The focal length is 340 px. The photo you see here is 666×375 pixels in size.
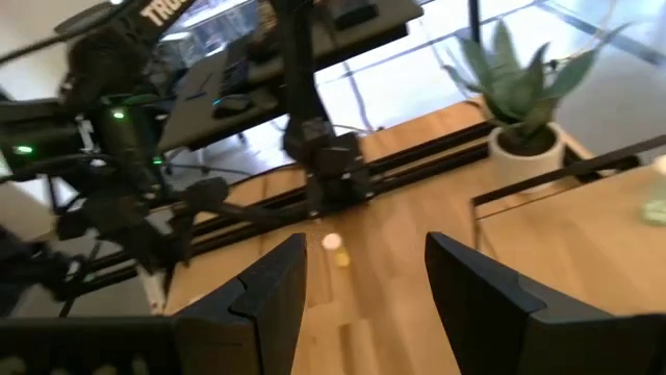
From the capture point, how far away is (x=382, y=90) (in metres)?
2.487

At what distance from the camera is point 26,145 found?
29.9 cm

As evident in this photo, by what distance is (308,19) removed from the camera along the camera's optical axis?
1.541 feet

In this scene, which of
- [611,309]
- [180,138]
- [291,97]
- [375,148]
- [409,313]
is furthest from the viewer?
[180,138]

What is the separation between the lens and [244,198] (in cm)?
74.4

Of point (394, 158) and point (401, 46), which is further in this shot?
point (401, 46)

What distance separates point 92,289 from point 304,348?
0.516 m

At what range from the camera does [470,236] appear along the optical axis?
0.502m

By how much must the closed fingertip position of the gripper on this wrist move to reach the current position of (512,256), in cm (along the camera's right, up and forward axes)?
(14.8, -4.5, 20.0)

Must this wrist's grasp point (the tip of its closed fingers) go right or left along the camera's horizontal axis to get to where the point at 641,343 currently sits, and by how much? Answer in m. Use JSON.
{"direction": "right", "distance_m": 0.024}

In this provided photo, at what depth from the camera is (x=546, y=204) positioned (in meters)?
0.330

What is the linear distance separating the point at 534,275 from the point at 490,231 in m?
0.057

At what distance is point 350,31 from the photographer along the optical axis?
0.838 metres

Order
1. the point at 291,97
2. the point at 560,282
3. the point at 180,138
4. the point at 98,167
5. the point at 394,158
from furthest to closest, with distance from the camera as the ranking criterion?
1. the point at 180,138
2. the point at 394,158
3. the point at 291,97
4. the point at 98,167
5. the point at 560,282

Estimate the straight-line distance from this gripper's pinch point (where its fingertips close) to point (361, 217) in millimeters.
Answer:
490

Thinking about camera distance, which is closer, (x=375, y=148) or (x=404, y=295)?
(x=404, y=295)

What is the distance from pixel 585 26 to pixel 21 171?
9.406 ft

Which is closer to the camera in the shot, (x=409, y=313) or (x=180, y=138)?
(x=409, y=313)

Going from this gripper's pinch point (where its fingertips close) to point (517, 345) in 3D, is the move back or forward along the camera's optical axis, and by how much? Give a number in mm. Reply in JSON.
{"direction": "back", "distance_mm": 48}

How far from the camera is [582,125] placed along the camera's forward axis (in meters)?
1.659

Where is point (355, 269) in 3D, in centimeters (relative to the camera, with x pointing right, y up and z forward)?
(2.3, -12.7, 52.9)

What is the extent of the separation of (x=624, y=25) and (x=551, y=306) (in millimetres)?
2847

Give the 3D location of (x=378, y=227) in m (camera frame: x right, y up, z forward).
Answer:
(0.064, -0.067, 0.571)

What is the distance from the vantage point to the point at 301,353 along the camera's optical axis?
46.3 centimetres

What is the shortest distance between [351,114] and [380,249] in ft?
6.445

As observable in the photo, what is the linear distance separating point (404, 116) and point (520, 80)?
69.25 inches

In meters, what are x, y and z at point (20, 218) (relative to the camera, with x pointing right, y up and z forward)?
(-2.234, -0.209, 2.328)
